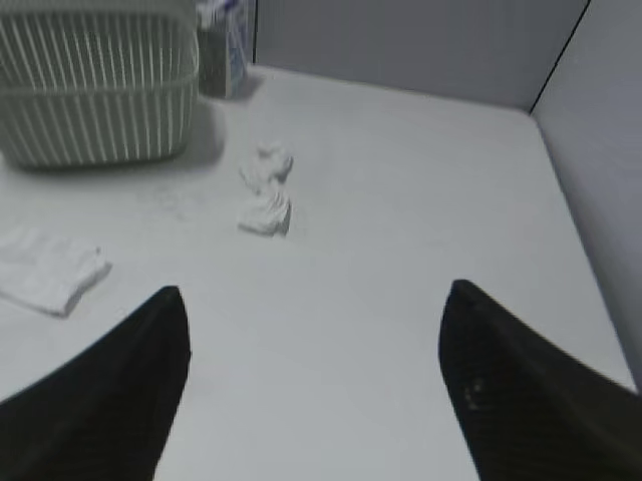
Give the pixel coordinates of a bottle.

I don't see any bottle in this image.

